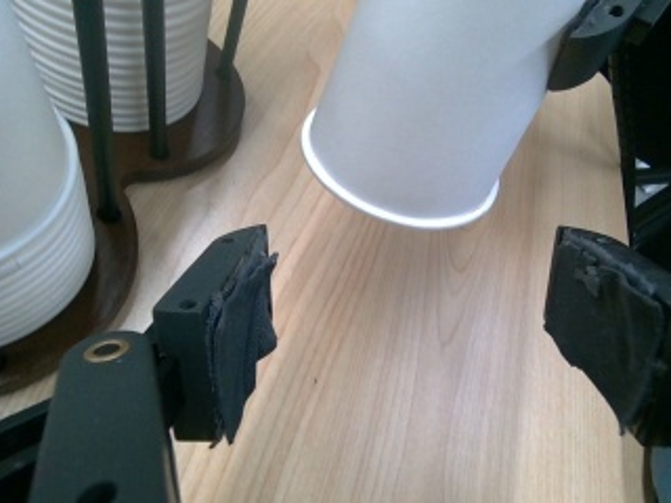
distance from camera to the spot at column 24, row 170	0.114 meters
the spot at column 479, row 223-the spot at column 437, row 407 closer to camera	The spot at column 437, row 407
the spot at column 386, row 434 z-depth	0.187 meters
